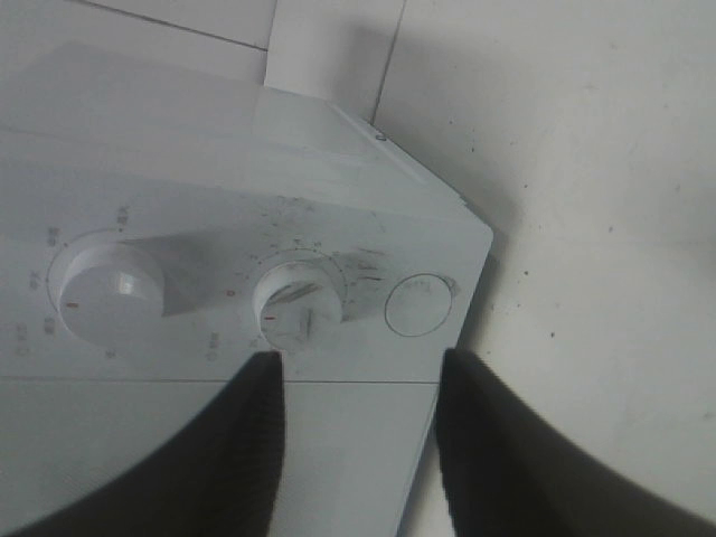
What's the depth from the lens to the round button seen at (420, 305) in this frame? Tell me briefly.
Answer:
Depth: 275 mm.
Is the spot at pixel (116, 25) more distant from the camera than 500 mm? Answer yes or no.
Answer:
yes
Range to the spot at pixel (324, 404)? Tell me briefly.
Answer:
I'd estimate 286 mm.
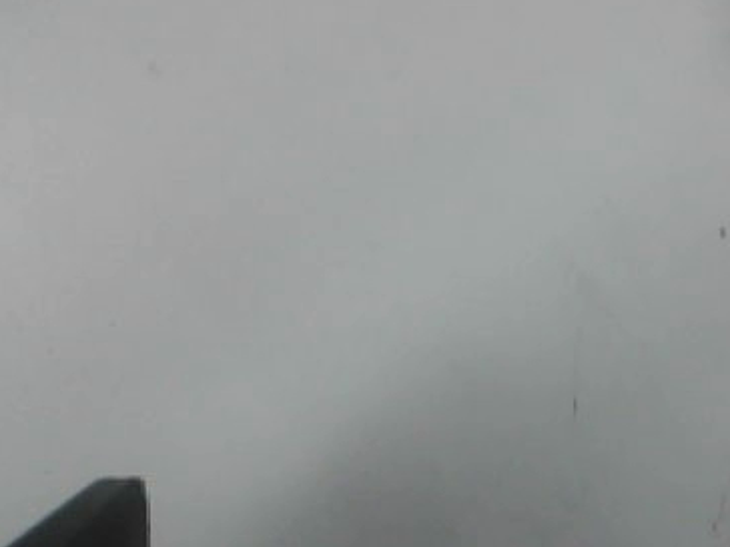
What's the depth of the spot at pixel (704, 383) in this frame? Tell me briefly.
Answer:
Depth: 306 mm.
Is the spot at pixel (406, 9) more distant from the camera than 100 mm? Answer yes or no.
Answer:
yes
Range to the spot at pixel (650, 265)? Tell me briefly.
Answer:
I'd estimate 306 mm.
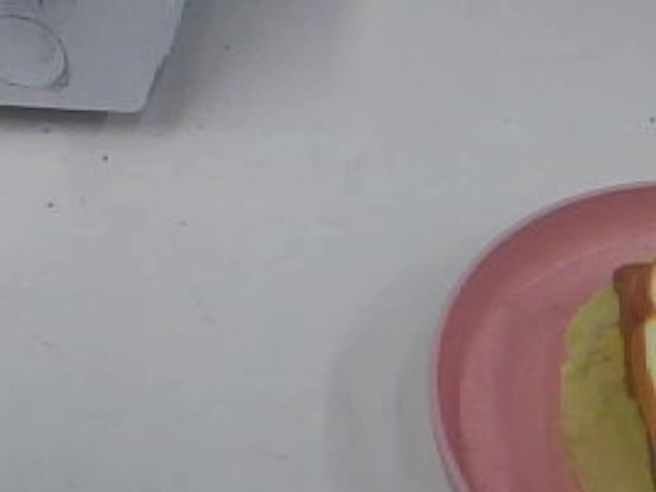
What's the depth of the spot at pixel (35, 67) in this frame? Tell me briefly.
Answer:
Depth: 518 mm.
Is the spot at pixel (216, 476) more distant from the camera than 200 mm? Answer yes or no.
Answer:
yes
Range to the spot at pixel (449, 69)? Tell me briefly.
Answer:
I'd estimate 574 mm.
